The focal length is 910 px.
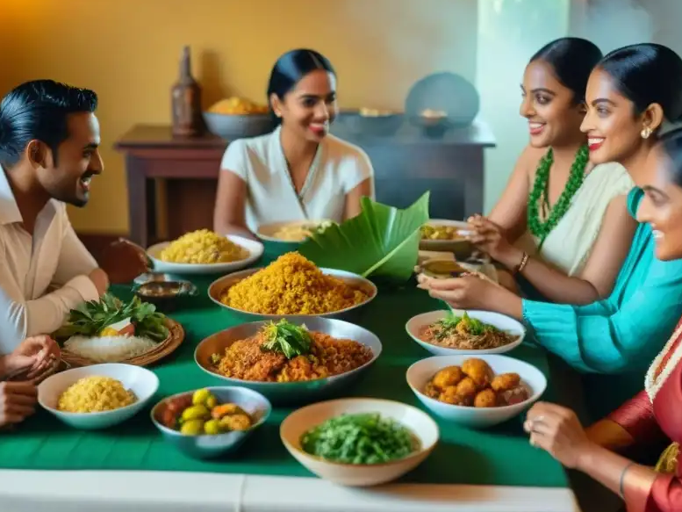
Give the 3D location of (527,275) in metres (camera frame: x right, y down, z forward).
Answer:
(0.53, 0.05, 2.61)

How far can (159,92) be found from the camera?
4825 mm

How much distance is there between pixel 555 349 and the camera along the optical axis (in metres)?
2.11

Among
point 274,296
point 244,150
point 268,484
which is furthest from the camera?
point 244,150

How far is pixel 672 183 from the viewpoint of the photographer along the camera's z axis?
5.17ft

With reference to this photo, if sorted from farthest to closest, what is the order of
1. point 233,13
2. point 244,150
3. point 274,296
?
point 233,13, point 244,150, point 274,296

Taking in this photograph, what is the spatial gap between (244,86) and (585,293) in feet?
9.16

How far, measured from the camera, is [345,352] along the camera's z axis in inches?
72.6

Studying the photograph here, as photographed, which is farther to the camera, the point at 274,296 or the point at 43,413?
the point at 274,296

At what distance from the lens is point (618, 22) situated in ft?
14.1

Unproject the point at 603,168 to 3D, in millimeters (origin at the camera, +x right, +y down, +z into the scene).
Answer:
(750, -251, 2620)

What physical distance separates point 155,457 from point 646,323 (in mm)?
1131

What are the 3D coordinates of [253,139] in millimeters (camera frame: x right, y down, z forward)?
(-347, -462, 3599)

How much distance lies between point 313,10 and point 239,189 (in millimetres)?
1595

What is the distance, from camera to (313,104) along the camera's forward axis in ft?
11.1

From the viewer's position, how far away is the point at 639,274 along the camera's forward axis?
7.11 ft

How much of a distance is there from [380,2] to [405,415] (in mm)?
3485

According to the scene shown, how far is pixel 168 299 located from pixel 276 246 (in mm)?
733

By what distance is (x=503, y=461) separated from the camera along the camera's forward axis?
1.52 metres

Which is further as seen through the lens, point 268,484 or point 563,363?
point 563,363

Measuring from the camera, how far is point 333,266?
2571 mm

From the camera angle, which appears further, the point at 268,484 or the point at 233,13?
the point at 233,13

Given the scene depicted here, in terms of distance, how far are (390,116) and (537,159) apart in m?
1.43
